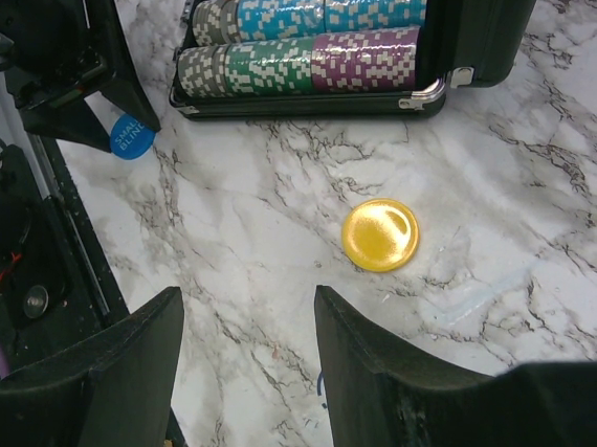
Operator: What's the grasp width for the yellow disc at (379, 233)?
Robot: 0.049 meters
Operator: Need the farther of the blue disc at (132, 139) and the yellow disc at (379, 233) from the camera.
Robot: the blue disc
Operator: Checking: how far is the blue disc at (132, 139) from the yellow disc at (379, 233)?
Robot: 0.242 meters
